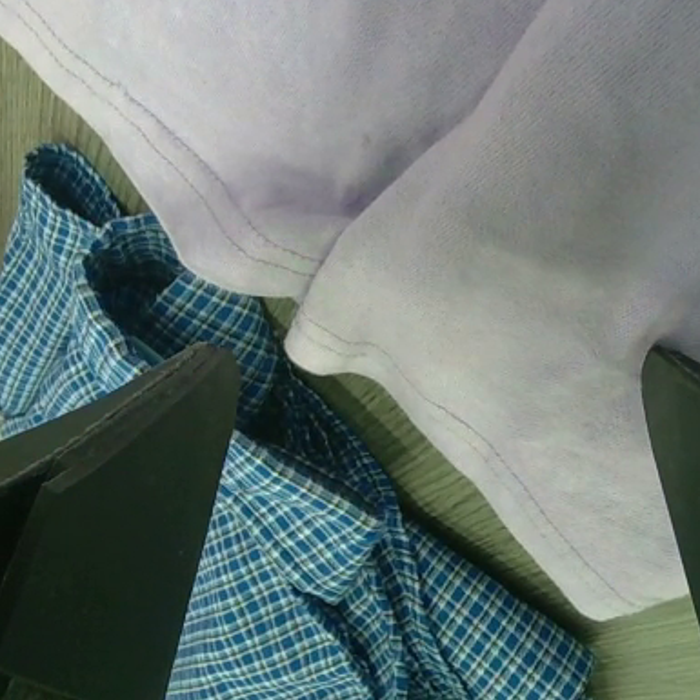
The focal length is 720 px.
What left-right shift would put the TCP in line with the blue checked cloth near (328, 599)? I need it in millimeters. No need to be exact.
37mm left
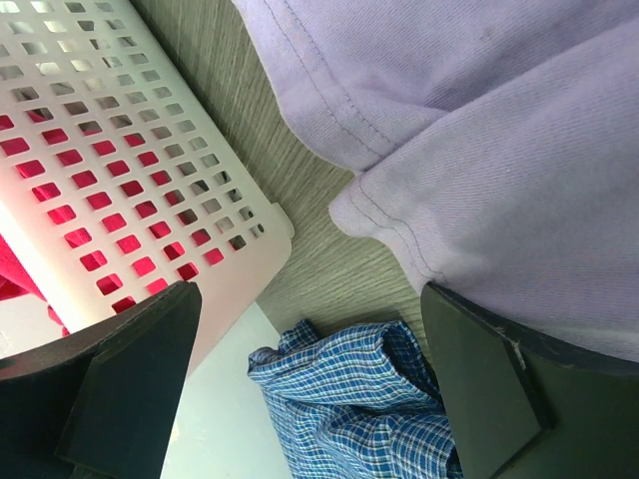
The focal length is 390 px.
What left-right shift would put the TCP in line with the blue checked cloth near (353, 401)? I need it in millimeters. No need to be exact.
22mm right
